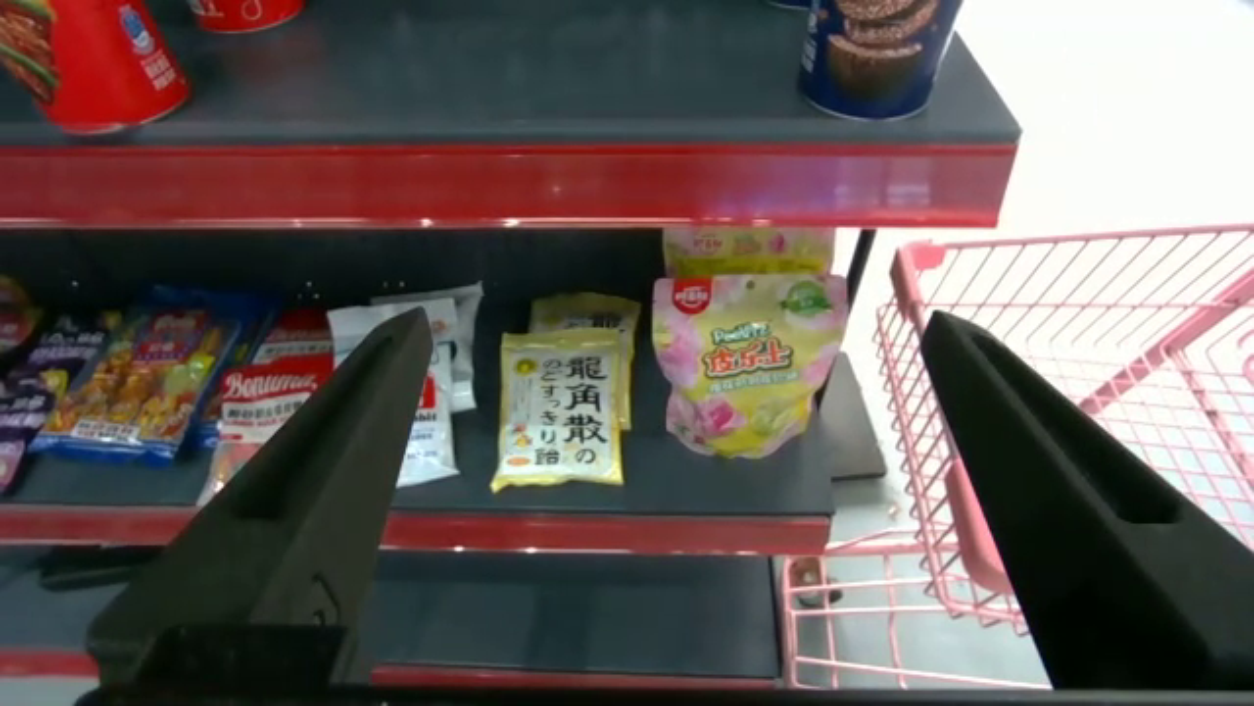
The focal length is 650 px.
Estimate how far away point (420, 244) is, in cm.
77.7
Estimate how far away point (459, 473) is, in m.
0.67
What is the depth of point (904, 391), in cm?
55.4
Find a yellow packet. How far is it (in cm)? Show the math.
Pixel: (559, 444)
Edge pixels: (503, 411), (614, 409)
Apparent size = √((614 - 503)² + (411 - 409)²) = 111 px
True size ≈ 12.0 cm
Depth = focal length · true size / apparent size = 650 · 12.0 / 111 = 70.3 cm
